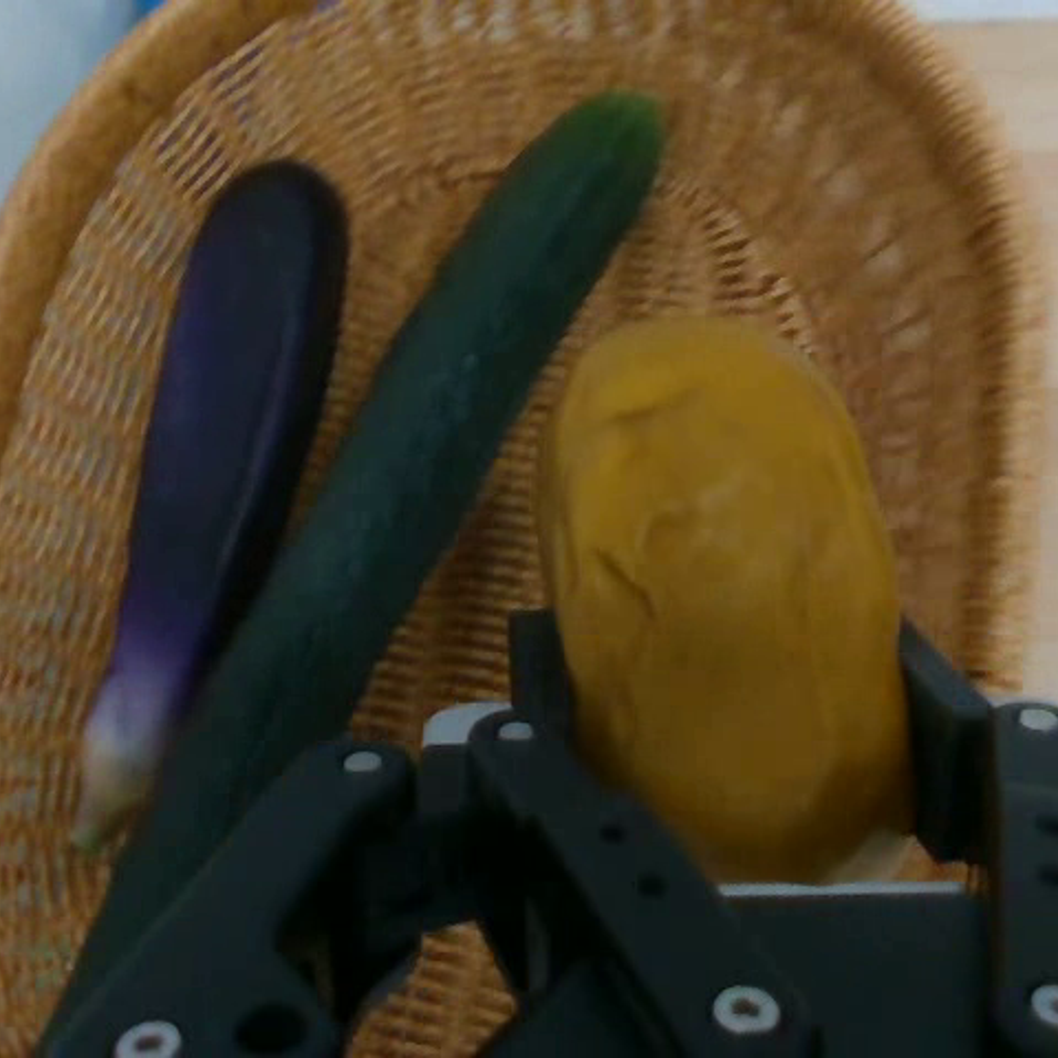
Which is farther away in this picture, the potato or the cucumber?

The cucumber

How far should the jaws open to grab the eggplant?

4.3 centimetres

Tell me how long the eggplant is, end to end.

18.9 centimetres

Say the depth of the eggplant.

36.7 centimetres

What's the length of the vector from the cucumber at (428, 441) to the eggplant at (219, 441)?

6.4 centimetres

